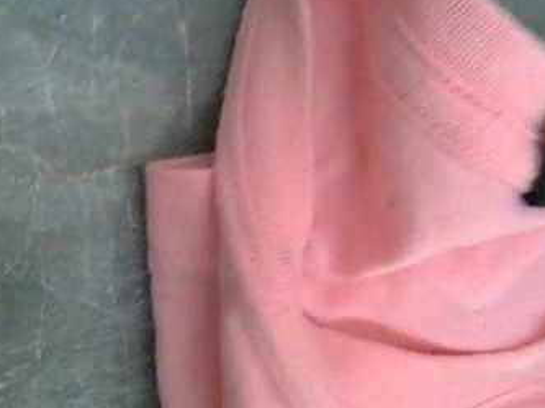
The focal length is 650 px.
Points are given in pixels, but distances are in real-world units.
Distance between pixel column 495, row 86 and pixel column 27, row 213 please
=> 9.0 centimetres.
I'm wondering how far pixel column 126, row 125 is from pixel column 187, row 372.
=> 5.3 centimetres.
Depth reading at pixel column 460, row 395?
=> 16.4 centimetres.
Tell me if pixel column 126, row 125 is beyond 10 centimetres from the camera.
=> Yes.
